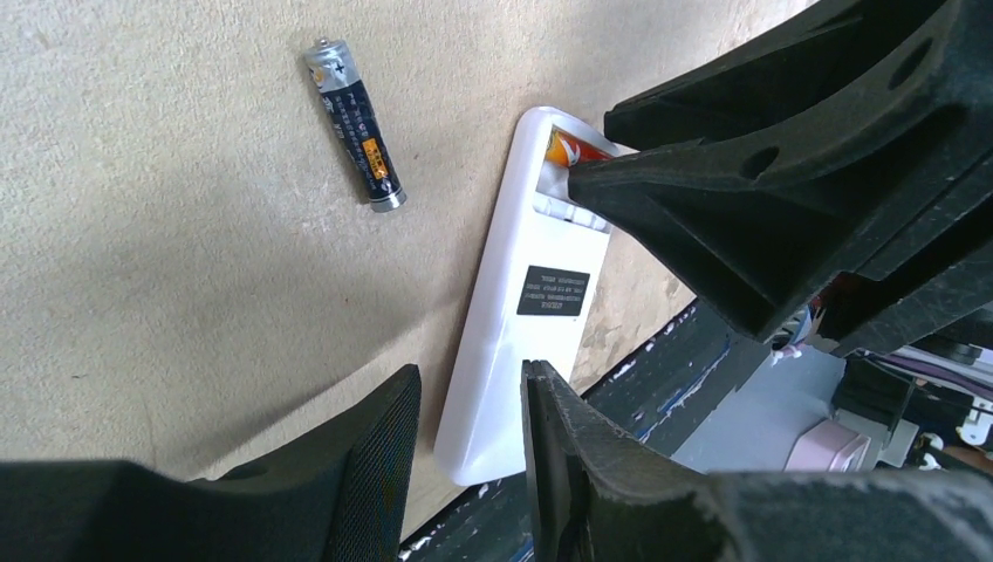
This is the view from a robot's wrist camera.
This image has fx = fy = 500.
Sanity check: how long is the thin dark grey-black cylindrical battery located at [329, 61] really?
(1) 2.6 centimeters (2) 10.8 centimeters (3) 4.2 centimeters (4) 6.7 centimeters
3

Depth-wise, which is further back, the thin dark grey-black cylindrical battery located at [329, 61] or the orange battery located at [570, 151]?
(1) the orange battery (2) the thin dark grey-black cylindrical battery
1

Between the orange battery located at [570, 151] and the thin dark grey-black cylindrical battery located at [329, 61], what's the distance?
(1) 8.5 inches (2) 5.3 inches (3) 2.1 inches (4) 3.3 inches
4

